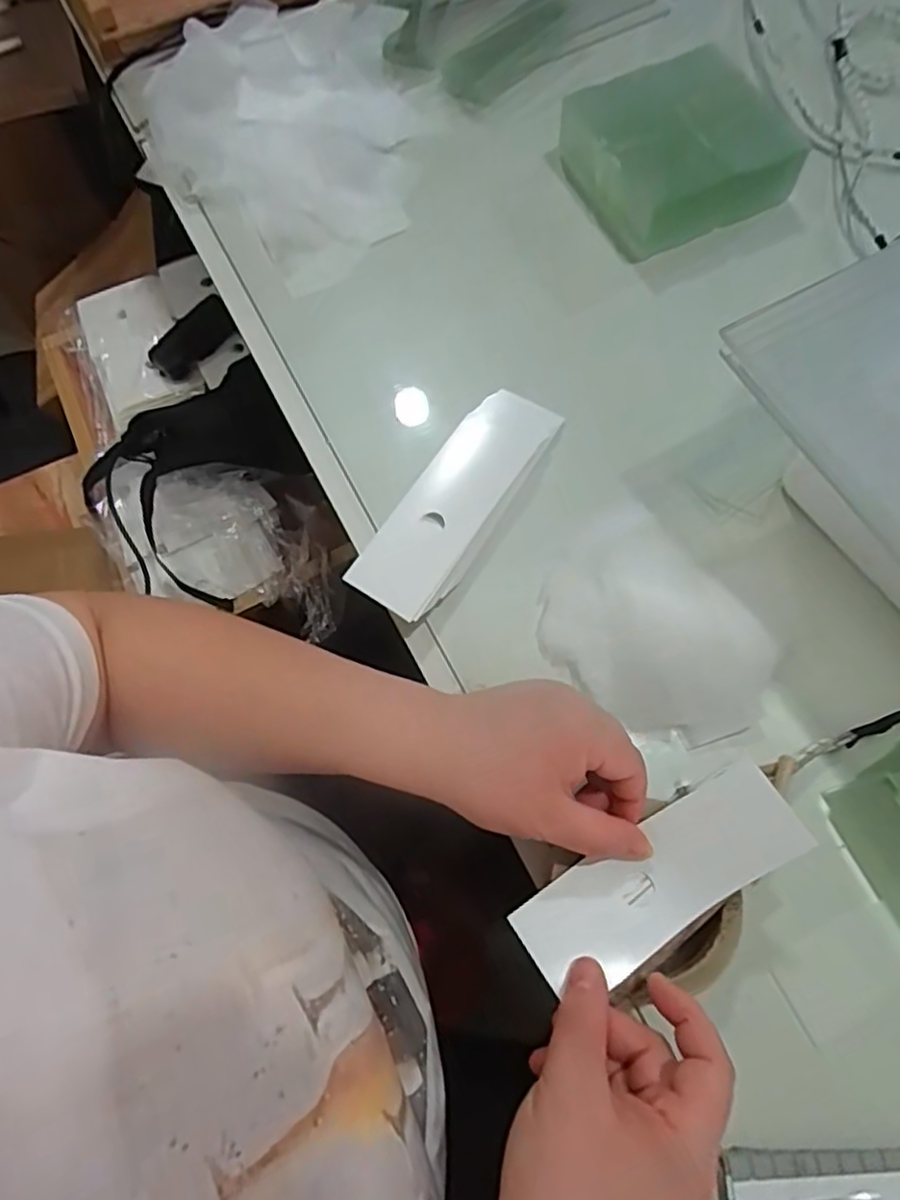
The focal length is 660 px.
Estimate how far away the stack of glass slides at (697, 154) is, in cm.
52.2
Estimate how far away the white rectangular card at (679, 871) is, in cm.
33.0
